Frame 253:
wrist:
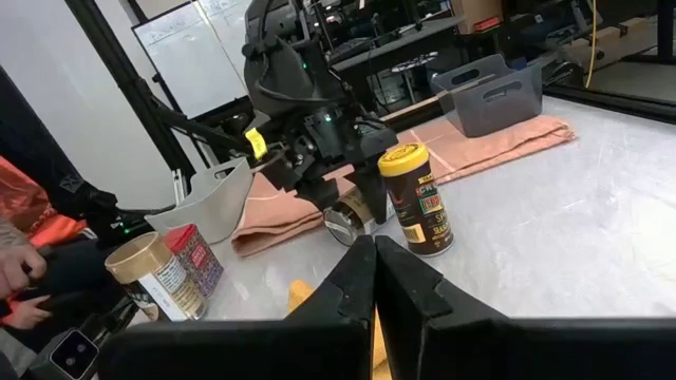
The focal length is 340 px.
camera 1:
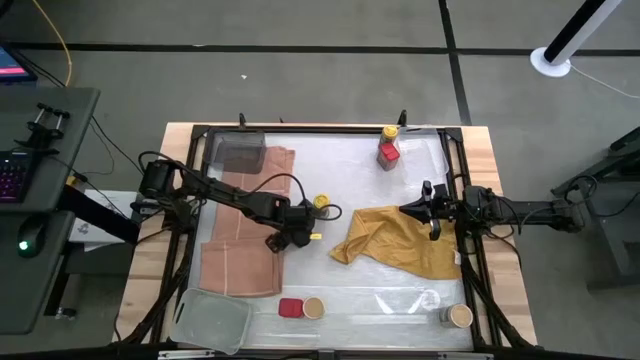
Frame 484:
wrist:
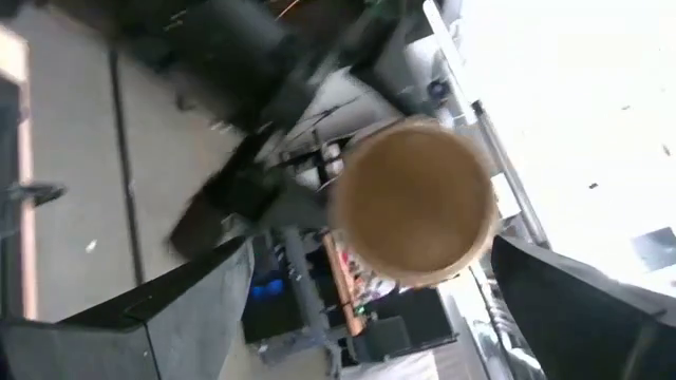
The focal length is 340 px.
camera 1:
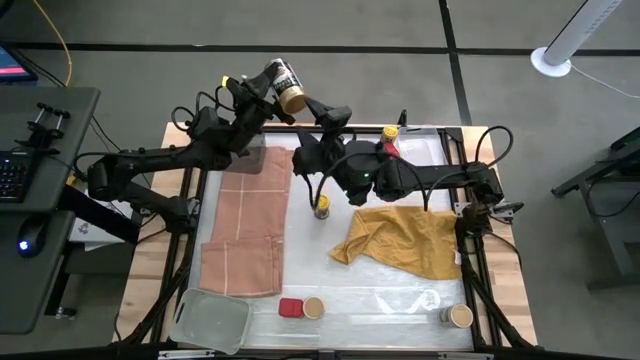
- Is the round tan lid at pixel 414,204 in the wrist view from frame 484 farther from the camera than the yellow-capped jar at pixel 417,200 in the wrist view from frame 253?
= no
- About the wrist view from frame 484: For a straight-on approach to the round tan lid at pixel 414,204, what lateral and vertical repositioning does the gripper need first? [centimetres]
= right: 1.5 / up: 0.7
